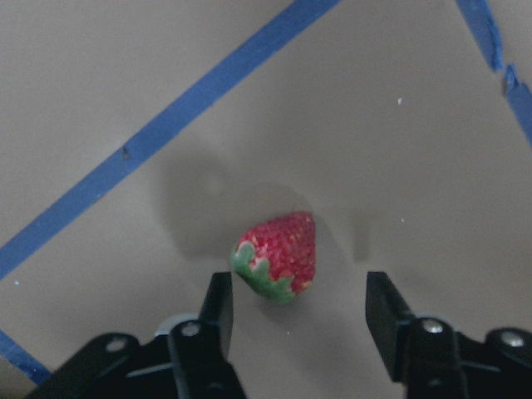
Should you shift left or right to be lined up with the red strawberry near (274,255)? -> Left.
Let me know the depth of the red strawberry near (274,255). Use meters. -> 0.139 meters.
